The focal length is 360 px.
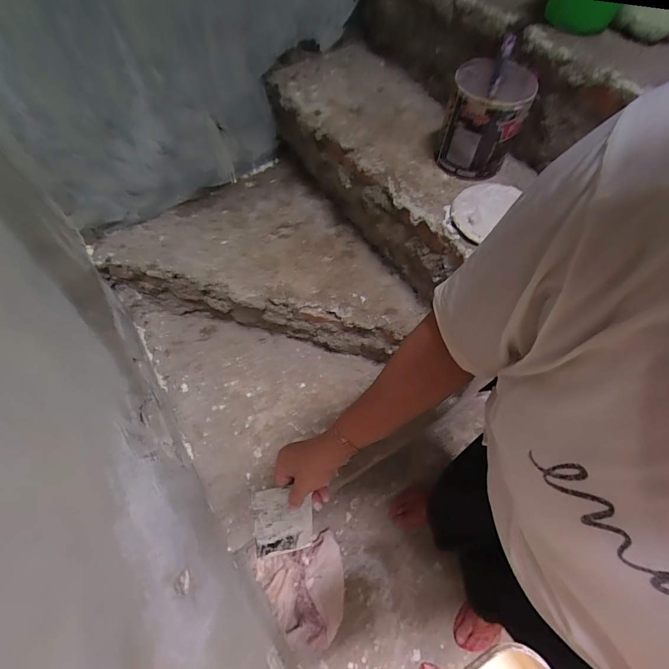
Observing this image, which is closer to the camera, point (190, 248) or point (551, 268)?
point (551, 268)

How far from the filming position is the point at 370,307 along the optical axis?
0.831m

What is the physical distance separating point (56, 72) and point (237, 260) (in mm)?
462

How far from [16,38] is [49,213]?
0.298 meters

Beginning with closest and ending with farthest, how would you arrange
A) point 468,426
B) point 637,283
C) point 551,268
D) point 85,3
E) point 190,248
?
point 637,283
point 551,268
point 85,3
point 190,248
point 468,426

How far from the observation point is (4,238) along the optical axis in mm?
505

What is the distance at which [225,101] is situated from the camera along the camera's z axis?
0.829 m

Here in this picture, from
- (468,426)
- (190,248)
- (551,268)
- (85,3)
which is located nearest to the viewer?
(551,268)

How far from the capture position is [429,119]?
0.836 m

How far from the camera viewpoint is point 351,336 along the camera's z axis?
2.876 ft

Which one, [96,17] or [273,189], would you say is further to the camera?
[273,189]

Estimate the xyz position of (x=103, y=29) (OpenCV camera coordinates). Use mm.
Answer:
(-396, -522, 611)

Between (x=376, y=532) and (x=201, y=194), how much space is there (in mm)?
1050

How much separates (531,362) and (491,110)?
1.817ft

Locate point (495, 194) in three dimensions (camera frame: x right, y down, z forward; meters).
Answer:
(0.314, -0.272, 0.696)

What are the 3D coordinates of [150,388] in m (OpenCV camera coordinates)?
(-0.416, 0.122, 0.807)

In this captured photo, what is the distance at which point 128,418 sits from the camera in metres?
0.618

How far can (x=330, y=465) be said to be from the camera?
426 mm

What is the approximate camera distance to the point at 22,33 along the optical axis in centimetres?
58.5

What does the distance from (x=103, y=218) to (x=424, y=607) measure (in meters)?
1.256

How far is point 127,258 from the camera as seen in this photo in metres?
0.879

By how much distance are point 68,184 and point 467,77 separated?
0.850 m

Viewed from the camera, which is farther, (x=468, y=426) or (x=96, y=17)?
(x=468, y=426)
